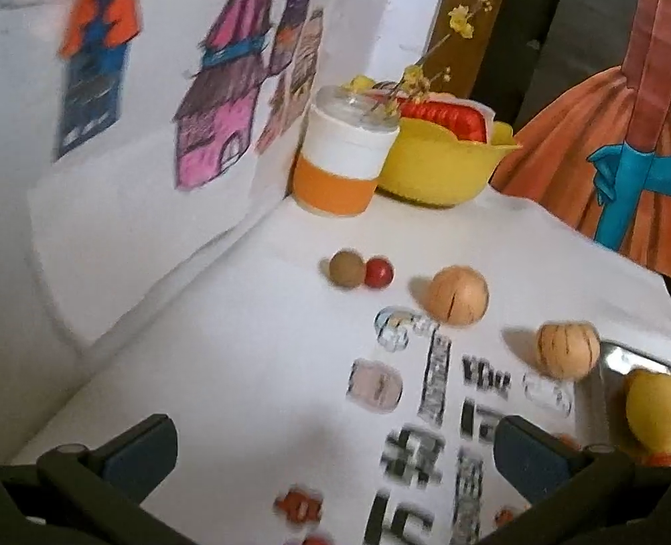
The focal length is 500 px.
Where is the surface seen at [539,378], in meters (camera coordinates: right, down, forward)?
(0.148, 0.075, 0.332)

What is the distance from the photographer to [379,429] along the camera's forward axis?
0.836 feet

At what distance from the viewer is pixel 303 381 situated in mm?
271

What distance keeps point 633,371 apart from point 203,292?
0.317 metres

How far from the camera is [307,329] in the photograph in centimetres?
31.2

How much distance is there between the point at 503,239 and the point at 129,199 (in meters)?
0.431

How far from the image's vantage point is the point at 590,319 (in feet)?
1.422

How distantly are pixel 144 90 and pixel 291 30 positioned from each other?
133mm

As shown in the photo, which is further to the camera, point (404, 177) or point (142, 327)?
point (404, 177)

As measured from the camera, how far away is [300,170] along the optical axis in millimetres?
452

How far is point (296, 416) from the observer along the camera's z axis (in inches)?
9.76

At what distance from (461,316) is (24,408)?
0.935ft

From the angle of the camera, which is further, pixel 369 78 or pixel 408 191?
pixel 369 78

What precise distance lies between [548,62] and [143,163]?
0.802 meters

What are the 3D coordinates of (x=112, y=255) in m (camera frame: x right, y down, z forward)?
(-0.097, -0.008, 0.202)

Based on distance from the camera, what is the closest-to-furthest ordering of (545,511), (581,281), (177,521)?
(545,511) → (177,521) → (581,281)

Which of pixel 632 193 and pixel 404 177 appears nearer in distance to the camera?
pixel 404 177

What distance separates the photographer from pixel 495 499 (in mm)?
230

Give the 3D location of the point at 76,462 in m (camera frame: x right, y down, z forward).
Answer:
(-0.053, 0.038, 0.086)

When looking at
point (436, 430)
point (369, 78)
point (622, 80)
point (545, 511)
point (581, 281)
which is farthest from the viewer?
point (622, 80)

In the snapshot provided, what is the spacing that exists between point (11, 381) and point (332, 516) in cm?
15.0

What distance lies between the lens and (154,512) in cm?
17.7

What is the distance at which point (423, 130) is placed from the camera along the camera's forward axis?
0.462 m
